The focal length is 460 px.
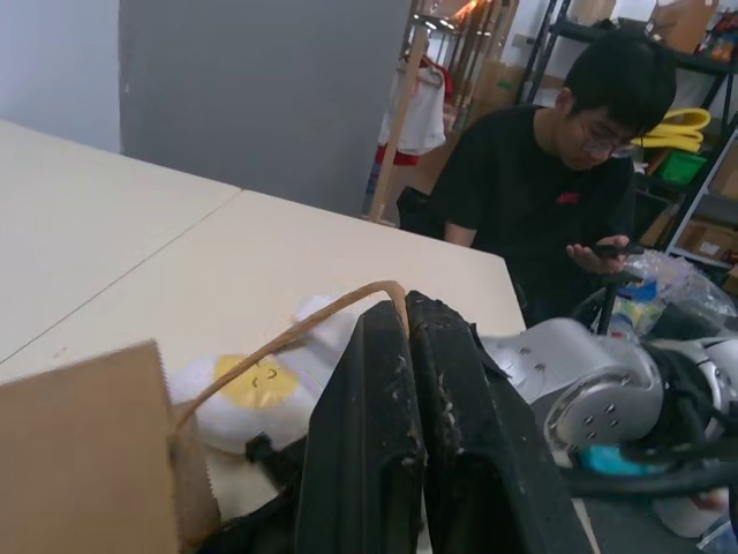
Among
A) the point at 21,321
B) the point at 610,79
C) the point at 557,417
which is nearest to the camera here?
the point at 557,417

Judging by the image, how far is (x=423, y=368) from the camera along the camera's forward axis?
0.226 ft

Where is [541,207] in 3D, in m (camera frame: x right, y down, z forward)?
(0.358, -0.144, 0.942)

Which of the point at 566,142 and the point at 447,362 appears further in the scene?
the point at 566,142

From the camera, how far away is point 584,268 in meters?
0.971

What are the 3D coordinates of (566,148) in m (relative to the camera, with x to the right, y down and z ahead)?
(0.384, -0.249, 0.879)

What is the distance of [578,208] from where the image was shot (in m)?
0.950

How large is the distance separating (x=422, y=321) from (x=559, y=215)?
967mm

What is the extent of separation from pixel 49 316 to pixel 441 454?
0.384 metres

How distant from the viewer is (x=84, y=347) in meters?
0.326

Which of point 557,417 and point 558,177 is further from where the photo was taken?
point 558,177

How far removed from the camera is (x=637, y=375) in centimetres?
21.2

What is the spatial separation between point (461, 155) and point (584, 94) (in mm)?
247

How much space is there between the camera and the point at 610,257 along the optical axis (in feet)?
3.024

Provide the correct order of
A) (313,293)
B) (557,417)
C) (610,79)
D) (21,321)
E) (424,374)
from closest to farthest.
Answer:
1. (424,374)
2. (557,417)
3. (21,321)
4. (313,293)
5. (610,79)

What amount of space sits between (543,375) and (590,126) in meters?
0.786

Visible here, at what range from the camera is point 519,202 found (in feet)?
3.075

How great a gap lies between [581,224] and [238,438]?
89.8cm

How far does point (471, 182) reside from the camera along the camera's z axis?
0.939 m

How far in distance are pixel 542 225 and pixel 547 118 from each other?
8.47 inches

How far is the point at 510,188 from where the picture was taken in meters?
0.932

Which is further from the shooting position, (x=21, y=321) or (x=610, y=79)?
(x=610, y=79)

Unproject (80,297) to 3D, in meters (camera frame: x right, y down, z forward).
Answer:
(-0.239, 0.017, 0.377)
